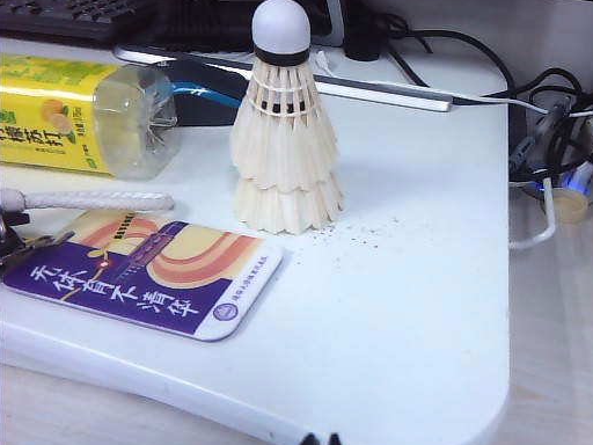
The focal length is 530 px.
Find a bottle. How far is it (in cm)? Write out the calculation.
Pixel: (88, 116)
Endpoints: (82, 170), (92, 62)
Apparent span = √((92 - 82)² + (170 - 62)²) = 108 px
Real span ≈ 6.1 cm
Depth = focal length × real span / apparent span = 530 × 6.1 / 108 = 29.9 cm
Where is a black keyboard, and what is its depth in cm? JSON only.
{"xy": [92, 14], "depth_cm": 49.2}
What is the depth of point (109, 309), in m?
0.224
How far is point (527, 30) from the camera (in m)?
0.533
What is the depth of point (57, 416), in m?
0.248
